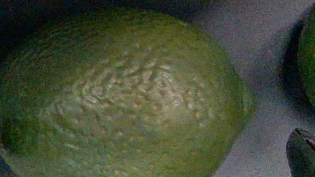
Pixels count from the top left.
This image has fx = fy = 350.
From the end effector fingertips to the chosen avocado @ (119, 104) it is 0.015 meters.
